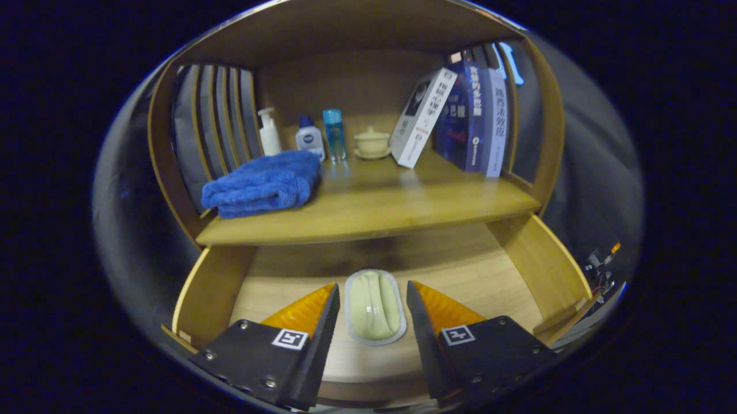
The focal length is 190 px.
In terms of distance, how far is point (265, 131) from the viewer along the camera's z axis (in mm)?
343

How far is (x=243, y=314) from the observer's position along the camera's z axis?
0.691ft

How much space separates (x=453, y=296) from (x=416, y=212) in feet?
0.520

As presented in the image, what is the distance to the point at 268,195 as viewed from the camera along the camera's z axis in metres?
0.216

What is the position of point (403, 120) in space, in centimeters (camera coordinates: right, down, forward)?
(7.2, -25.1, 38.3)

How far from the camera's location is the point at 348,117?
42.3 centimetres

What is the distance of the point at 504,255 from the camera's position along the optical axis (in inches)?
11.19

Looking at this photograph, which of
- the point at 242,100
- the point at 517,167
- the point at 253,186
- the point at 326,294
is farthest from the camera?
the point at 242,100

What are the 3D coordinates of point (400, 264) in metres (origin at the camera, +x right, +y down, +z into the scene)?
(0.046, 0.094, 0.299)

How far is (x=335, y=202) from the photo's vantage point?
253 mm

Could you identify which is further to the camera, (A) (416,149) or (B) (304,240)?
(A) (416,149)

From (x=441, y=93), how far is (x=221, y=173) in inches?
17.03

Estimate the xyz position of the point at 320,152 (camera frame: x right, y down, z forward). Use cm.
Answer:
(-12.3, -17.1, 41.4)

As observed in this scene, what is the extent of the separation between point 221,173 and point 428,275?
1.363 ft

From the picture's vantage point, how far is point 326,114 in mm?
336

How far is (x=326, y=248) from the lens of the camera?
33.8 centimetres

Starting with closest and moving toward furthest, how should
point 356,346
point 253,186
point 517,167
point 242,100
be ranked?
point 356,346 < point 253,186 < point 517,167 < point 242,100

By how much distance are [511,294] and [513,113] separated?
351 millimetres

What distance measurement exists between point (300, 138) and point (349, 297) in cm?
38.5

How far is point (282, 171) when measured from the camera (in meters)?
0.221

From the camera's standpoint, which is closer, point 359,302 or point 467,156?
point 359,302

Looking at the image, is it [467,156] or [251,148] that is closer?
[467,156]

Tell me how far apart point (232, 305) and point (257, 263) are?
114 millimetres
